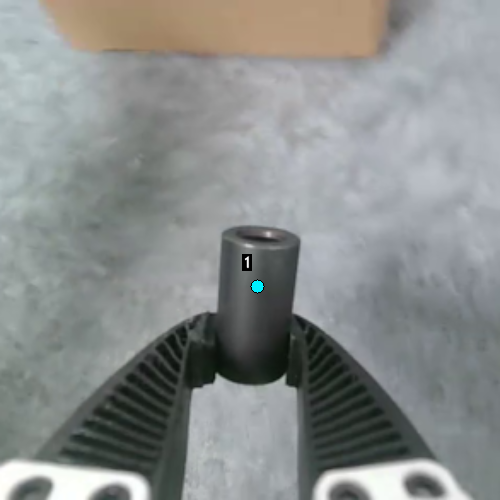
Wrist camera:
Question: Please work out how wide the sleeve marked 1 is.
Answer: The sleeve marked 1: about 1.9 centimetres.

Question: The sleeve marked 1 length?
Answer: 4.2 centimetres.

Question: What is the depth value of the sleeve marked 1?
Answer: 11.6 centimetres, roughly.

